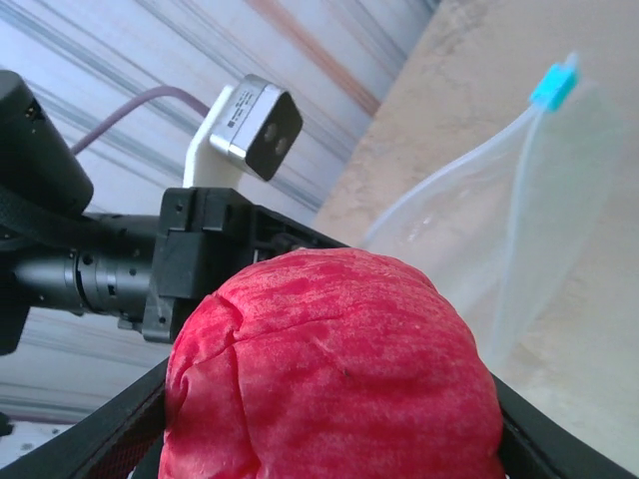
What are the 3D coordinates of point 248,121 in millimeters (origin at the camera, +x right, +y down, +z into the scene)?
(-32, -54, 182)

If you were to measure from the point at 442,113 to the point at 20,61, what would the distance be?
1.873 feet

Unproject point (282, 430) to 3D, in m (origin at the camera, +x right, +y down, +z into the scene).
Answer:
(-0.006, 0.032, 0.065)

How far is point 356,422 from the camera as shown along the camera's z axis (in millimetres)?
66

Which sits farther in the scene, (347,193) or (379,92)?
(379,92)

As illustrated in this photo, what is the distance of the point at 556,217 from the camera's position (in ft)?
1.347

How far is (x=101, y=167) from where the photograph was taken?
57.6 cm

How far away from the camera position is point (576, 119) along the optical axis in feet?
1.433

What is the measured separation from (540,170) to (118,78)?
22.14 inches

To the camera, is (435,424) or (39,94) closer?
(435,424)

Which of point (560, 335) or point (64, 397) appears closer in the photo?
point (560, 335)

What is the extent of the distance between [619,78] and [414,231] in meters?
0.278

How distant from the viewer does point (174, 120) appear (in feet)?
1.980

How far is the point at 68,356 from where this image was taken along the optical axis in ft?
2.088

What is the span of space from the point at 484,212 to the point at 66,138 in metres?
0.565

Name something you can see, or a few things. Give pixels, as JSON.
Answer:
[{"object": "clear zip-top bag", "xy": [519, 199]}]

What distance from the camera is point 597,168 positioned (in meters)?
0.401

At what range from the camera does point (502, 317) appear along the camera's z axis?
409 millimetres
